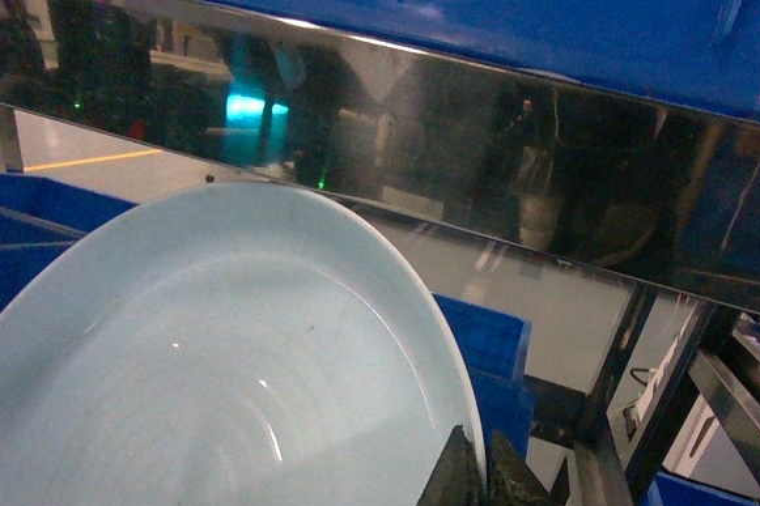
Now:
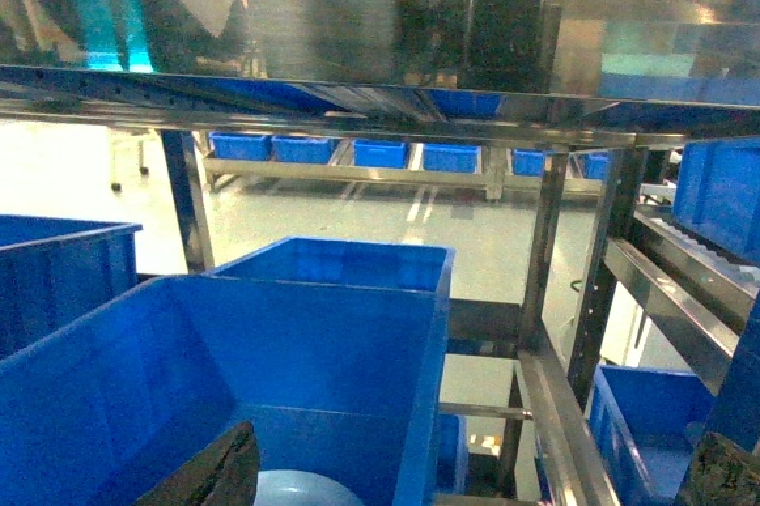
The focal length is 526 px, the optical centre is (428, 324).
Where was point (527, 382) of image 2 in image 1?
[581, 480]
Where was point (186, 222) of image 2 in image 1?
hidden
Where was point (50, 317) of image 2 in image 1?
hidden
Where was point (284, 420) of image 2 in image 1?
hidden
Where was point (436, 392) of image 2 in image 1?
out of view
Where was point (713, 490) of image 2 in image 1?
on the gripper
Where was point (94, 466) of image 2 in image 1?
hidden
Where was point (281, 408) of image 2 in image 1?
hidden
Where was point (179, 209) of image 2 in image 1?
hidden
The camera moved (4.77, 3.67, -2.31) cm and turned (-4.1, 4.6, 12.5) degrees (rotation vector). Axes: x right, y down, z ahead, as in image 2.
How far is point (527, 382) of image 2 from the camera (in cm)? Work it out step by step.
In image 1: (581, 480)
Lens distortion: small
With the camera's turn undone = (581, 480) rotated by (4.1, -4.6, -12.5) degrees = (559, 407)
Shift in x = 559 − 527 = 32 px
Pixels from centre = 559 − 428 = 131 px
Depth = (focal length × move right − pixels from centre × move ahead) ÷ shift = (526 × 4.77 − 131 × (-2.31)) ÷ 32 = (2509.02 − (-302.61)) ÷ 32 = 2811.63 ÷ 32 = 87.9 cm
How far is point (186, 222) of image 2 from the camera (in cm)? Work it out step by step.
In image 1: hidden, so can't triangulate
Estimated depth ≈ 97.3 cm
